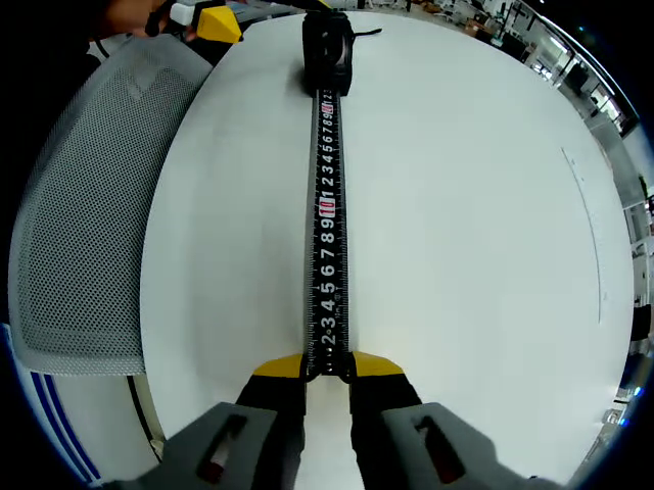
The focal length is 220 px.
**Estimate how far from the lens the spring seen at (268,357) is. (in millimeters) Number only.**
not visible

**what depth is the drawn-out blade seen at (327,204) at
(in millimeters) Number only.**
128

